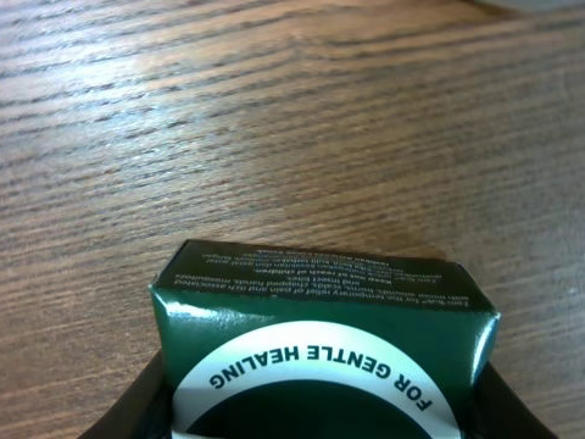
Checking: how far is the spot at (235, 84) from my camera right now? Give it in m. Close to 0.08 m.
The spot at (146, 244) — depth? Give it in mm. I'd estimate 95 mm.
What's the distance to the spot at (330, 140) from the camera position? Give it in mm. That's 87 mm.
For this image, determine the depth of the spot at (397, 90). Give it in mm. It's 83 mm away.
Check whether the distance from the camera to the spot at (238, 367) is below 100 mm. yes
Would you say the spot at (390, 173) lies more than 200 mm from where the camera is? no
